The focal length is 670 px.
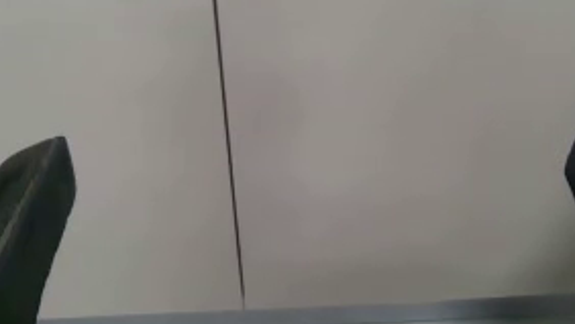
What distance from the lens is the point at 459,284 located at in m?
0.74

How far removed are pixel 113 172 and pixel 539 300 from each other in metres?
0.57

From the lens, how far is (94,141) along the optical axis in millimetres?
576

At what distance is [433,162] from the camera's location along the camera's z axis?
2.047 feet

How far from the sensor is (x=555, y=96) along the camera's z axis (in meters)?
0.58

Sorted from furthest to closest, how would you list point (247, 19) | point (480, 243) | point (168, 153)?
point (480, 243) → point (168, 153) → point (247, 19)

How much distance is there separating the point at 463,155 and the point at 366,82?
0.13 meters

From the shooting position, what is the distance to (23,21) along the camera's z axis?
49.6 centimetres

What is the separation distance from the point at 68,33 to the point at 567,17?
0.39 m

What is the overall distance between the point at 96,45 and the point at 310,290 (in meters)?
0.36

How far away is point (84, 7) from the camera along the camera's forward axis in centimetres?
49.4

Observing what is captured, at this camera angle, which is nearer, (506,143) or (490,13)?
(490,13)

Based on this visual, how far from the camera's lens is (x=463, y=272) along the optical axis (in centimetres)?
73.2

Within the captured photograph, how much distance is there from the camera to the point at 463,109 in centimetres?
58.8

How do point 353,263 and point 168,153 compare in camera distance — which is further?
point 353,263

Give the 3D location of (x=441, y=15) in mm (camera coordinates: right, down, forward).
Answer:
(120, -114, 527)

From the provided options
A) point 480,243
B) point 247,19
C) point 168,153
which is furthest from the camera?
point 480,243

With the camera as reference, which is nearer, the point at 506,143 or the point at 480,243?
the point at 506,143

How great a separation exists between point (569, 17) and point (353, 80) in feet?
0.58

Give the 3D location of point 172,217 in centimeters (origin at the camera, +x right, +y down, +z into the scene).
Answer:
(-11.2, 5.4, 64.4)

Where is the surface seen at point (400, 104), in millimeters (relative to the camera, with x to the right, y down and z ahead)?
(97, -49, 579)

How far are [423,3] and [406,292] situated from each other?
356 mm

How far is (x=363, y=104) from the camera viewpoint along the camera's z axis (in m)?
0.58
